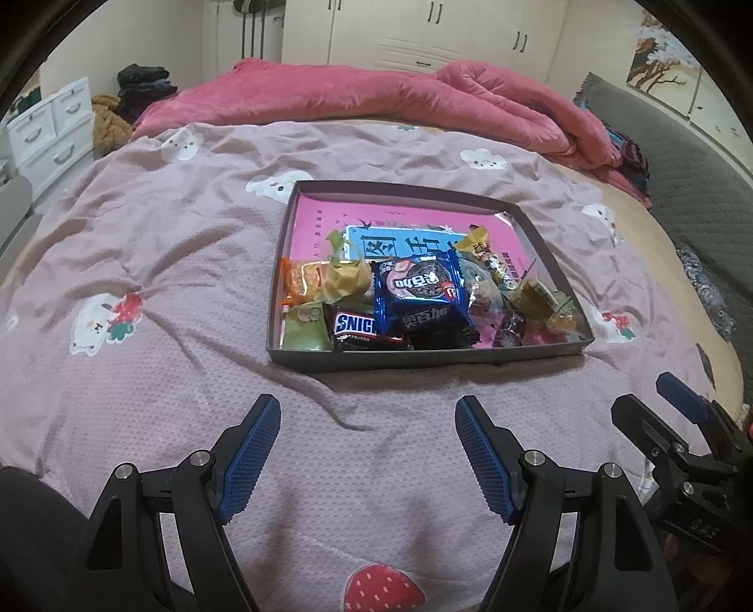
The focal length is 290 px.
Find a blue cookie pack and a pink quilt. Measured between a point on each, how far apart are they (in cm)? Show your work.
Blue cookie pack: pixel (419, 292), depth ~ 20.2 cm
Pink quilt: pixel (534, 128), depth ~ 63.3 cm
Gap in the image plane ~ 73.6 cm
Depth gap = 63.3 - 20.2 = 43.1 cm
Distance = sqrt(gap in the image plane**2 + depth gap**2) = sqrt(73.6**2 + 43.1**2) = 85.3 cm
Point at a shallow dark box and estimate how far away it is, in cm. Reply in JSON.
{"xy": [309, 362], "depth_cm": 19.4}
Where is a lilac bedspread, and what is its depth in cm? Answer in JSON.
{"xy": [134, 302], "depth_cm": 21.9}
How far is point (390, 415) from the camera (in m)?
0.20
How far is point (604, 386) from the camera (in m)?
0.23
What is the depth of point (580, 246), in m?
0.35
